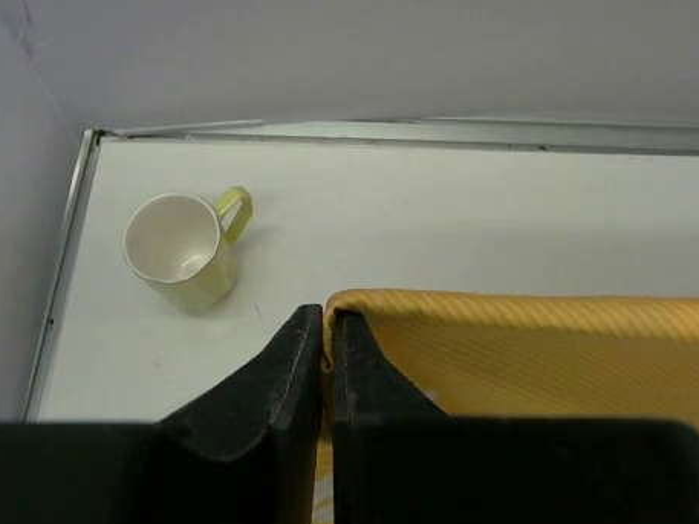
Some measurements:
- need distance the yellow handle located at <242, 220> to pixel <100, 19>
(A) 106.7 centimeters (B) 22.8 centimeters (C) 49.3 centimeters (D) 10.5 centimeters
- B
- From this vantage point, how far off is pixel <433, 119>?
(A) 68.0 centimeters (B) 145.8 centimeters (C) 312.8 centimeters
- A
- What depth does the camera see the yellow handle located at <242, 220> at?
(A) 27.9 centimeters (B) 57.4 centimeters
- B
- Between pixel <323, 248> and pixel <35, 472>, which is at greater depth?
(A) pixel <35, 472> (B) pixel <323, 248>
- B
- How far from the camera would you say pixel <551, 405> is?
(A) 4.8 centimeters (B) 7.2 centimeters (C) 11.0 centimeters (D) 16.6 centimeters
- D
